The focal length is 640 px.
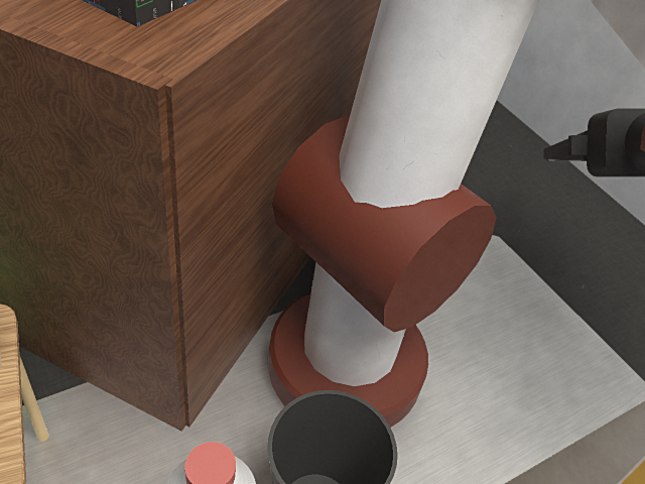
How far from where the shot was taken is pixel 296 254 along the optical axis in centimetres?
64.2

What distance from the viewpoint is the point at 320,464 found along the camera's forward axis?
511mm

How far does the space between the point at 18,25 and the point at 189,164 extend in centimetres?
11.2

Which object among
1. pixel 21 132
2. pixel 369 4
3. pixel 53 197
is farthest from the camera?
pixel 369 4

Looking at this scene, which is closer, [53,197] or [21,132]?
[21,132]

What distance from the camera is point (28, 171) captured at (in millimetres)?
399

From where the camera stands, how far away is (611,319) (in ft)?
2.253

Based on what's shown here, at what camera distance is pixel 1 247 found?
1.560 feet

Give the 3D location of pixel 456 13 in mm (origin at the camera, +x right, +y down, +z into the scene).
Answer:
(69, -117, 331)

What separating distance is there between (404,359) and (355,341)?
0.087 m

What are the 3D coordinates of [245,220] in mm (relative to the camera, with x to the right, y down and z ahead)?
(-57, -16, 473)

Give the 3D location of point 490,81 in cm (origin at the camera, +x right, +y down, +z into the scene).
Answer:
(9.4, -9.0, 36.0)

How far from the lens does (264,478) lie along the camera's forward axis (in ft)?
1.695

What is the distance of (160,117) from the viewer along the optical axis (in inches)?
12.60

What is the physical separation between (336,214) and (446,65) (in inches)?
4.92

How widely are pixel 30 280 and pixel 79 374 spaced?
0.110m

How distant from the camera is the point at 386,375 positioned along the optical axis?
55.8cm

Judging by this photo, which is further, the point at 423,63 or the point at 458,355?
the point at 458,355

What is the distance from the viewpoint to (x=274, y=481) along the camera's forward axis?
0.424m

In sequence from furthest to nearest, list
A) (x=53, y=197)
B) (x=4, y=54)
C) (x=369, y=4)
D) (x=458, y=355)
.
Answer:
(x=458, y=355) > (x=369, y=4) > (x=53, y=197) > (x=4, y=54)

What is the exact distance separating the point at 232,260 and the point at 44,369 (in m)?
0.218

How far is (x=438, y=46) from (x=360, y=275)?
0.153 m

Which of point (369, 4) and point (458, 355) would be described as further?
point (458, 355)
